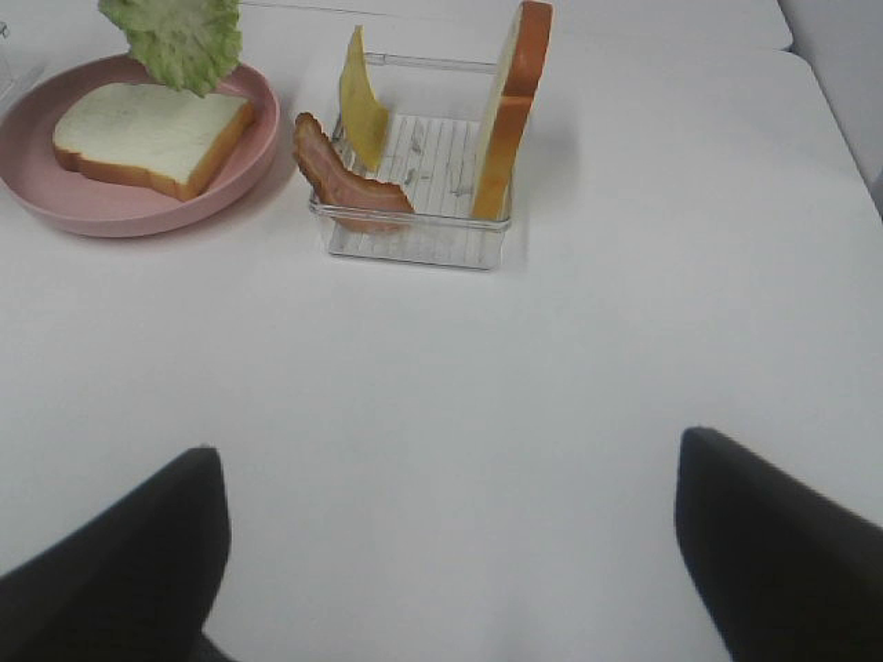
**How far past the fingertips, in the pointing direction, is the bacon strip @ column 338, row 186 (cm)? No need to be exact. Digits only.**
37

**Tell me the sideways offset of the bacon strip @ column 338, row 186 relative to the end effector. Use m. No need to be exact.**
0.06 to the left

